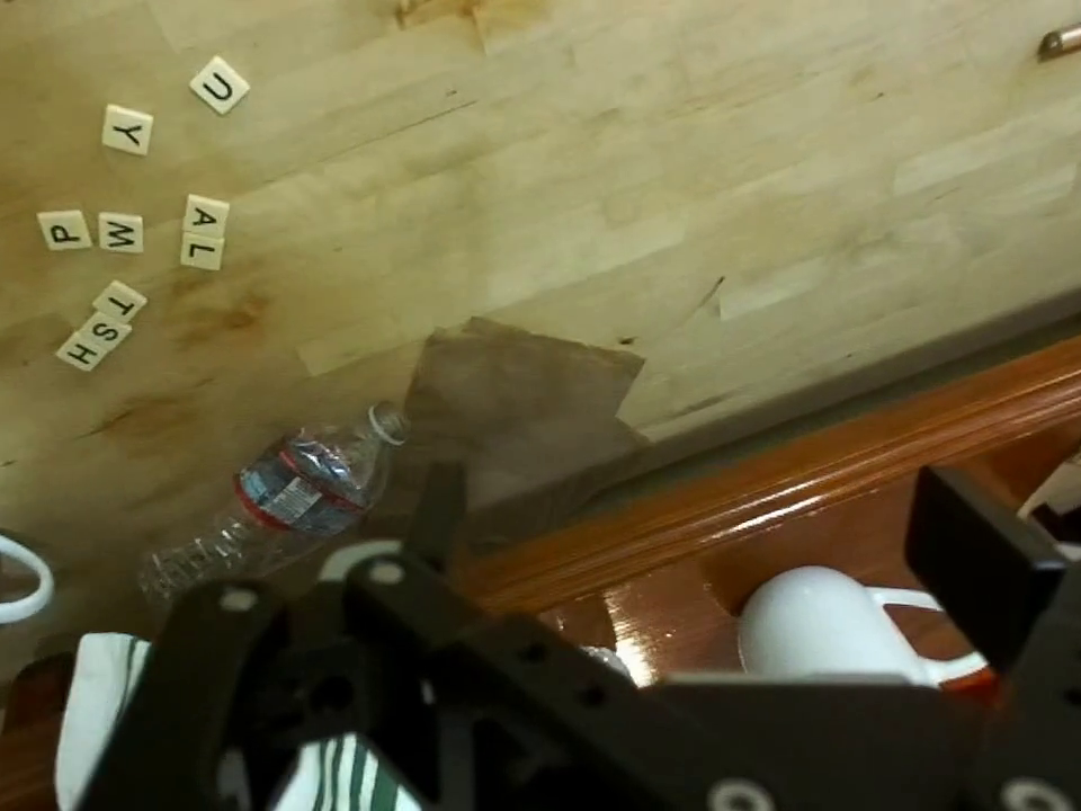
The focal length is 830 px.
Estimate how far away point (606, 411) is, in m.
0.56
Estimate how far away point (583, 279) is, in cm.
49.0
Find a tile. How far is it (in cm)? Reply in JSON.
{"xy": [220, 86], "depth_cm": 36.9}
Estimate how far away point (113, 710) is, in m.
0.41
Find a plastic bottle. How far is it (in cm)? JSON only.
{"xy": [310, 488], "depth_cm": 48.3}
